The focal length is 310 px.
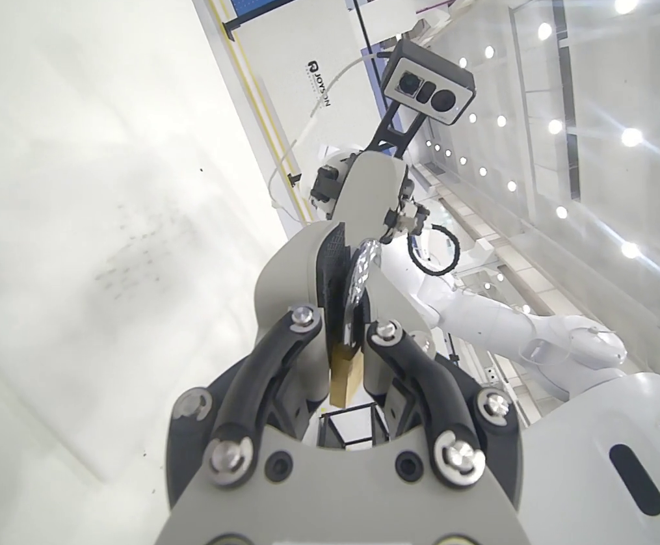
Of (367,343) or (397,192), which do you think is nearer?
(367,343)

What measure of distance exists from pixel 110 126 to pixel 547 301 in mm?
6493

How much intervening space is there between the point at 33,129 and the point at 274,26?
2.950m

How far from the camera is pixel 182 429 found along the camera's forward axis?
2.94 inches

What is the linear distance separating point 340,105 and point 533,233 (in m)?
5.036

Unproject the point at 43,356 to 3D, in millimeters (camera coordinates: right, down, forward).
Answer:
(-178, 52, 198)

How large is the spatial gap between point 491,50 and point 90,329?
23.533 feet

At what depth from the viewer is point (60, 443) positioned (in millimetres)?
196

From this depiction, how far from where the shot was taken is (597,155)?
13.787 feet

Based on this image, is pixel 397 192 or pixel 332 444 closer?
pixel 397 192

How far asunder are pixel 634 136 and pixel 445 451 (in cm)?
576.2

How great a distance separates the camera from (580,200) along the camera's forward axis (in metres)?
4.749

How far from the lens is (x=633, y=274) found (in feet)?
14.242

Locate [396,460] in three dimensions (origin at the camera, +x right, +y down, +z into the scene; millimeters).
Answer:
(13, 38, 63)

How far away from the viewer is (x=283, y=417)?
0.084 m

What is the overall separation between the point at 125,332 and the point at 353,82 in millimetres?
2967

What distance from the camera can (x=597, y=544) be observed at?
26.4 centimetres

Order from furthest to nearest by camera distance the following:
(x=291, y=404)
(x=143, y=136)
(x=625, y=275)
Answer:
(x=625, y=275), (x=143, y=136), (x=291, y=404)

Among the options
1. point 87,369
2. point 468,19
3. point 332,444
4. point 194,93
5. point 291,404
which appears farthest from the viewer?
point 468,19

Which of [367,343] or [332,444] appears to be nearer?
[367,343]

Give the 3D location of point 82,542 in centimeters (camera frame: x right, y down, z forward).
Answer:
(-15.3, 16.7, 19.2)

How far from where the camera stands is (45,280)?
0.208 m

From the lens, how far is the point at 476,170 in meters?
6.772
